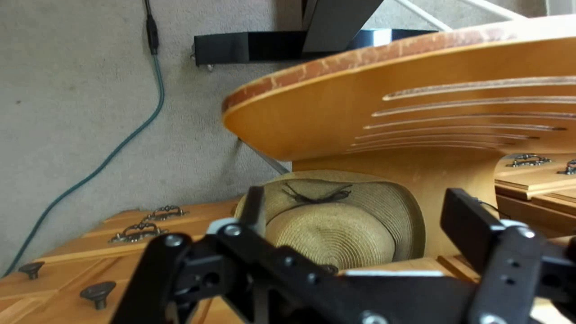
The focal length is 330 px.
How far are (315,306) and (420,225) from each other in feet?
1.774

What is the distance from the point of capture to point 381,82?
0.597ft

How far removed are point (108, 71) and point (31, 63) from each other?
0.207 meters

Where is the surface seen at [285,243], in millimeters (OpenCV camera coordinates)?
(-7, 116, 478)

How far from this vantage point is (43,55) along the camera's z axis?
2.962ft

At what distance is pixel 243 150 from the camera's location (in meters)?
0.949

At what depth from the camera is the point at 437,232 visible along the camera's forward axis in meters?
0.578

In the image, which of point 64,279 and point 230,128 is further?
point 64,279

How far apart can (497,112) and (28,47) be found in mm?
1117

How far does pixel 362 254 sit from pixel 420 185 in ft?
0.615

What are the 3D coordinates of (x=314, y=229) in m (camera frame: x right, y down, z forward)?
(0.034, 0.095, 0.471)

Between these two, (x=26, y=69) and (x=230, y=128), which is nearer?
(x=230, y=128)

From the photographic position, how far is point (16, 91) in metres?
0.910

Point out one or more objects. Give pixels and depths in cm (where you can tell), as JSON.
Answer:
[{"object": "dark string", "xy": [310, 200]}, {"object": "hat", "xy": [330, 234], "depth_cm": 47.1}]

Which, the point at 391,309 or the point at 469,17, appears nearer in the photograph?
the point at 391,309

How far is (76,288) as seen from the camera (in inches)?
15.37

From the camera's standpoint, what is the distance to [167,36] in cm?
91.3

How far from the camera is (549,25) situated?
15.2 cm
